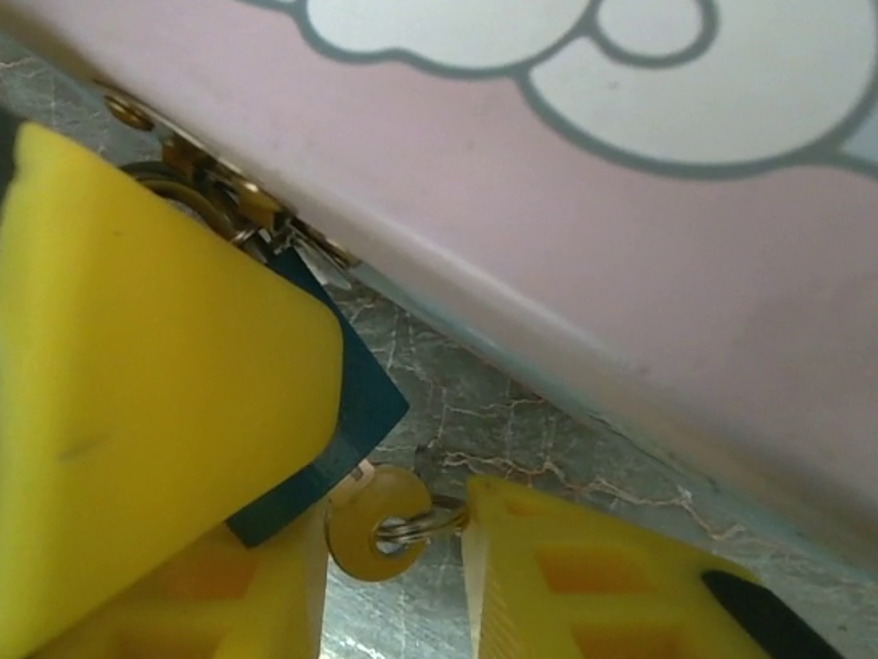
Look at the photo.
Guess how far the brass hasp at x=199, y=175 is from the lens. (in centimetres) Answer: 6.4
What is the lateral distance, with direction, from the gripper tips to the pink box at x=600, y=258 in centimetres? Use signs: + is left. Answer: -1.2
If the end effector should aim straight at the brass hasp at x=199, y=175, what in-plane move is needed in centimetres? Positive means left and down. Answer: (2.1, -5.3)
